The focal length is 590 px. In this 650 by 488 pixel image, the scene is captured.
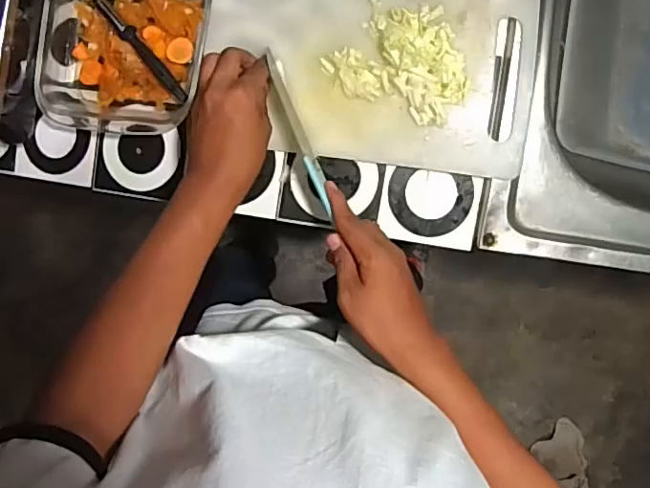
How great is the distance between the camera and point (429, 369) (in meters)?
0.475

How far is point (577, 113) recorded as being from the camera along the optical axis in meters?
0.602

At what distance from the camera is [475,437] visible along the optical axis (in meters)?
0.453

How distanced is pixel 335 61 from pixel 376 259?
0.642 ft

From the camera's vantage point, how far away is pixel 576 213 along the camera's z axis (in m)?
0.582

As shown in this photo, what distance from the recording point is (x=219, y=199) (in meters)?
0.481

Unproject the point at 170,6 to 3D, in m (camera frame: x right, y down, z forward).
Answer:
(-0.158, -0.238, 0.548)

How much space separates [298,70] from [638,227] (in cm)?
40.1

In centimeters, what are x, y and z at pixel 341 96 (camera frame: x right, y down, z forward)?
(1.6, -14.1, 55.3)

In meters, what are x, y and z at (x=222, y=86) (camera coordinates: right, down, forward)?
(-0.088, -0.133, 0.483)

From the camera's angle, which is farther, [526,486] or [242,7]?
[242,7]

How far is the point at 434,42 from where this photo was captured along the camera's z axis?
527 mm

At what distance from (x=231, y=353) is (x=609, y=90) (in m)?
0.441

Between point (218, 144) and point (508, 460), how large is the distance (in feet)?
1.160

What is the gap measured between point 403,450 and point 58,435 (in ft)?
0.731

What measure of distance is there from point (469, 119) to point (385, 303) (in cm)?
20.4

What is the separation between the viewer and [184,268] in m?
0.460

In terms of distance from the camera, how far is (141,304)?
1.422 feet

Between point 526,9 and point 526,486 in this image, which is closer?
point 526,486

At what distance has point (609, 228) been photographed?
58.5cm
